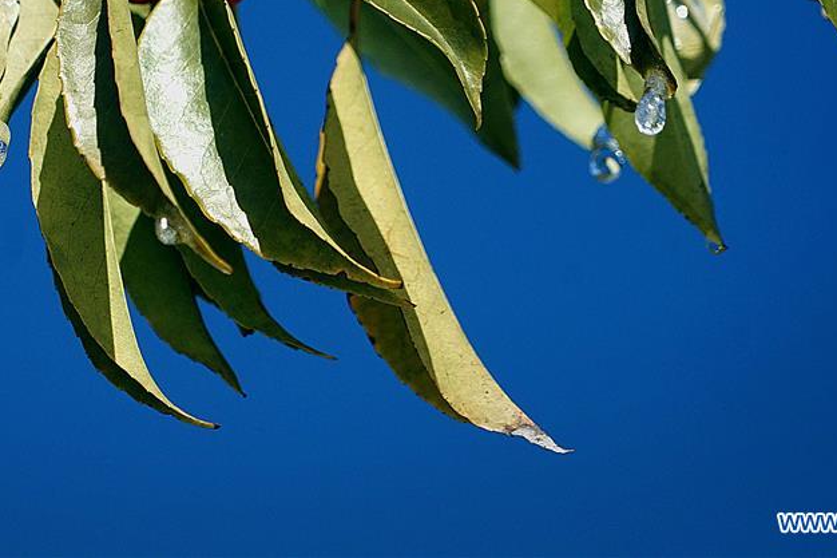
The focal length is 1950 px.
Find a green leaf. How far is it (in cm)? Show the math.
Position in the image: (405, 258)
Edge pixels: (337, 62), (482, 427)
Apparent span = √((482 - 337)² + (427 - 62)²) = 393 px
Real span ≈ 6.3 cm
Distance = focal length × real span / apparent span = 1950 × 6.3 / 393 = 31.3 cm
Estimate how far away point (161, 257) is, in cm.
32.3
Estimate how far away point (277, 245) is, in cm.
29.1
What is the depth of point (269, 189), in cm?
29.5
